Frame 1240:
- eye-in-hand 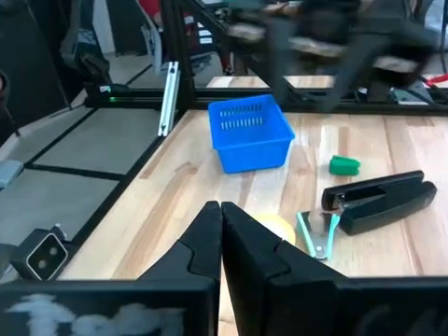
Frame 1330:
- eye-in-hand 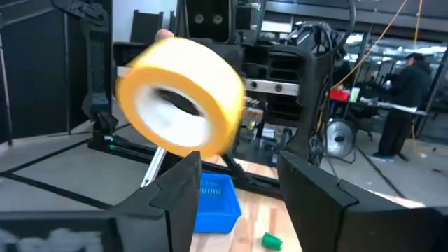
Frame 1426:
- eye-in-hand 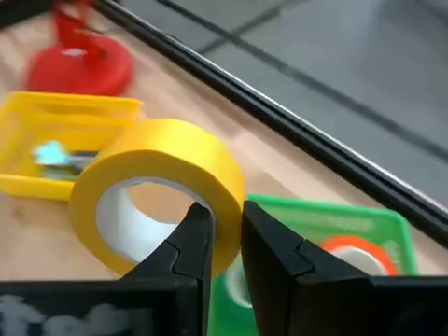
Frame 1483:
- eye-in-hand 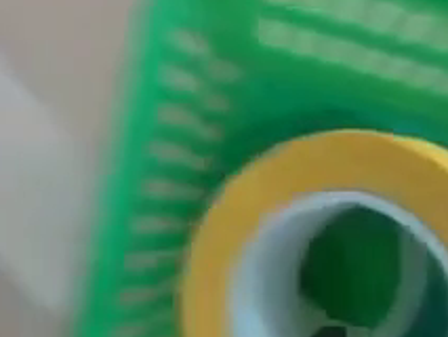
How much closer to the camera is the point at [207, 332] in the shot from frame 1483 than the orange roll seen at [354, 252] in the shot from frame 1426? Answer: 0.121 m
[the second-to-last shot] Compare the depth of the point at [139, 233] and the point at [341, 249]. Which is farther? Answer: The point at [341, 249]
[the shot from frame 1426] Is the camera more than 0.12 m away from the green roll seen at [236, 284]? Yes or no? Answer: Yes
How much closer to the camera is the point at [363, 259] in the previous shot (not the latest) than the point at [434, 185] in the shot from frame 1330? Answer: 2.600 m
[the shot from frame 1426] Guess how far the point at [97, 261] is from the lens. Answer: About 0.273 m
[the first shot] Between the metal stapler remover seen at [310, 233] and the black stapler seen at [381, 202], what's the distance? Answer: About 0.086 m
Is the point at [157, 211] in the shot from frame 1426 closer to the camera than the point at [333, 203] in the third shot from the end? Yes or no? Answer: No
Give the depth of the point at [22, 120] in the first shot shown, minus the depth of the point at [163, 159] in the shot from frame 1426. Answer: 2.491 m
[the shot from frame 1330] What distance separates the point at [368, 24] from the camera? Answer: About 3.531 m
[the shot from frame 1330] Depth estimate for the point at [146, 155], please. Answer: About 0.694 m
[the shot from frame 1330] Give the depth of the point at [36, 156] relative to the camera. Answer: About 2.148 m
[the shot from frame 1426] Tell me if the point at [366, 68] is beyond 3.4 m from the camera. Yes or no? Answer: No
